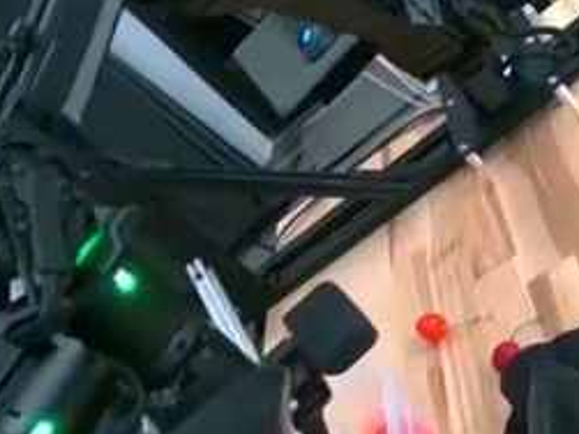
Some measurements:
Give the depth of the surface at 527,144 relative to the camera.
72.8 cm
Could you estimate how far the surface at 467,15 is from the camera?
68.6 cm
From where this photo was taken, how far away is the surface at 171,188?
81.7 cm
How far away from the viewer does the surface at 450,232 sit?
72.2 cm
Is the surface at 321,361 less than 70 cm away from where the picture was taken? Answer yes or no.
yes
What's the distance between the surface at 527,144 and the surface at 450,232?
11.5 cm
